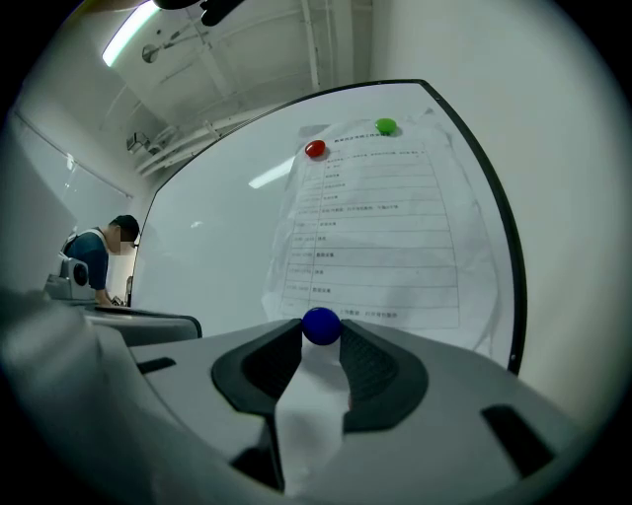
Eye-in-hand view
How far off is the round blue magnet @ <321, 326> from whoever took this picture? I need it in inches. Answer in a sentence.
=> I'd estimate 4.5 in.
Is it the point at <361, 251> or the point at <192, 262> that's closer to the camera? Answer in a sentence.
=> The point at <361, 251> is closer to the camera.
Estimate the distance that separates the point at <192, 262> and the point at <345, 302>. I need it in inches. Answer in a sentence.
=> My estimate is 10.5 in.
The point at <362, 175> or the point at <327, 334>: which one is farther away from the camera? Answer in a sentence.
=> The farther one is the point at <362, 175>.
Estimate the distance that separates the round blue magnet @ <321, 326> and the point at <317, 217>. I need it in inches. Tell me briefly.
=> About 4.2 in.
